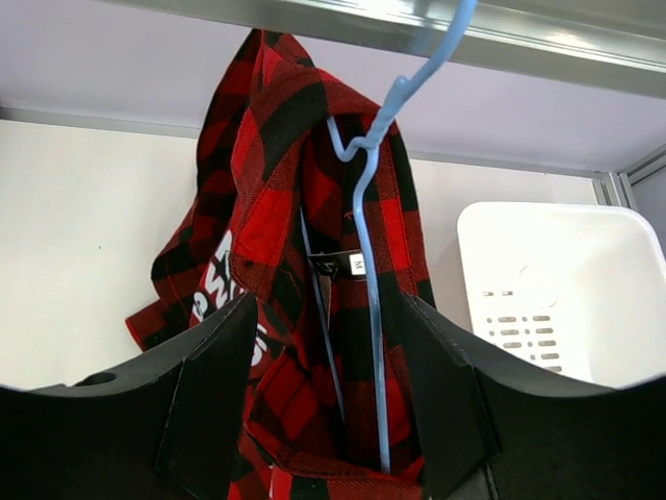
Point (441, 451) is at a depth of 98mm.
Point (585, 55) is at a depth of 118mm.
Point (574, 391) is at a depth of 64mm.
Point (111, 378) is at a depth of 74mm.
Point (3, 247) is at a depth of 517mm.
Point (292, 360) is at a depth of 232mm.
